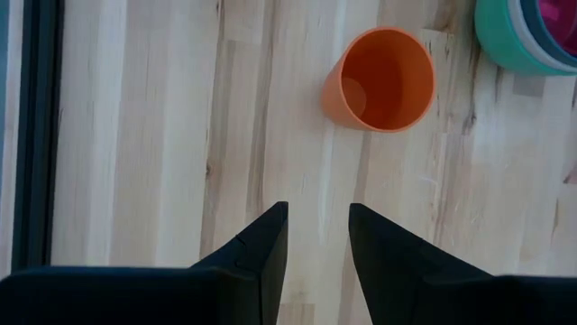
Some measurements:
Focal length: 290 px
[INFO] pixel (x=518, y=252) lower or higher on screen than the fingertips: lower
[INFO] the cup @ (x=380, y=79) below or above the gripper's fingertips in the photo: above
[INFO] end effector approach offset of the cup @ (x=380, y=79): 203 mm
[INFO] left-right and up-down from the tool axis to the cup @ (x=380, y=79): 78 mm right, 37 mm up
